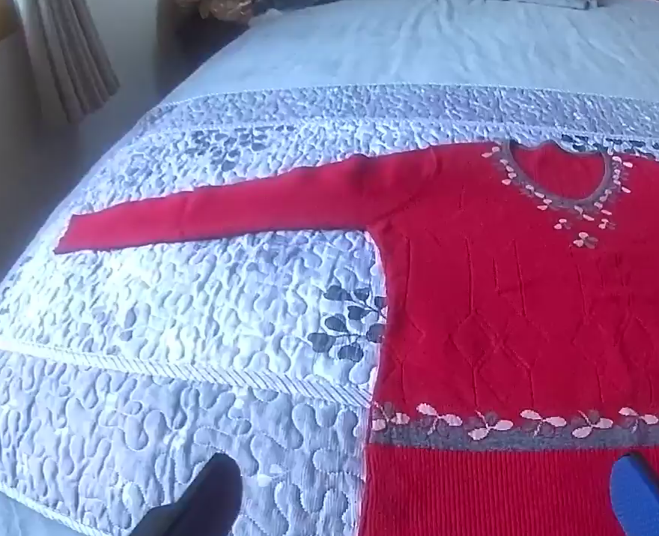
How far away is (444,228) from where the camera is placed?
48.8 cm

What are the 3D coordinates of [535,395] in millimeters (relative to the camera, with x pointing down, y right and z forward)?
(96, 155, 315)

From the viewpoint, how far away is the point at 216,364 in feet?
1.280

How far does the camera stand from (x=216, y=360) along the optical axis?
0.393 m

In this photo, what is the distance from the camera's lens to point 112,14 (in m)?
1.381

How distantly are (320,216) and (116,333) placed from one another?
263 mm

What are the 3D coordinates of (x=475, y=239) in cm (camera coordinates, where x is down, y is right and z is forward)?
(-3.2, 15.3, 46.6)

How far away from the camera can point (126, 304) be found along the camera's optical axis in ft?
1.540

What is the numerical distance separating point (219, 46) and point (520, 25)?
1.216m

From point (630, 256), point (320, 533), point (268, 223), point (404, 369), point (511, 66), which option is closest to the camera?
point (320, 533)

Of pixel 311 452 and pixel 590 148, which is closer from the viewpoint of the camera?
pixel 311 452

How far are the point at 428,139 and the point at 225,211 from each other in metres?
0.310

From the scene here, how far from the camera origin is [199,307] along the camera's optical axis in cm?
44.6

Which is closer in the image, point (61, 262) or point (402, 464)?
point (402, 464)

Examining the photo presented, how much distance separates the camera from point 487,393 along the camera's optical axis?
32.5 cm

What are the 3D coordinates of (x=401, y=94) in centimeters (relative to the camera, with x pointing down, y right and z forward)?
(-31.4, 11.7, 78.3)

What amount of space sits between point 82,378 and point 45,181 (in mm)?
1053

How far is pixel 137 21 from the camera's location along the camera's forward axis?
1.516 metres

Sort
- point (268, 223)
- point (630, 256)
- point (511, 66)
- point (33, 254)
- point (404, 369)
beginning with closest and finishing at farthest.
point (404, 369)
point (630, 256)
point (268, 223)
point (33, 254)
point (511, 66)

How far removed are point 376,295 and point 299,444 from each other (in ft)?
0.550

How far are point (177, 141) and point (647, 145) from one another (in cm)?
78.0

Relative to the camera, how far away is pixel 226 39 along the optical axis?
66.45 inches

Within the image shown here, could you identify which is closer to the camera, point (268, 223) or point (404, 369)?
point (404, 369)
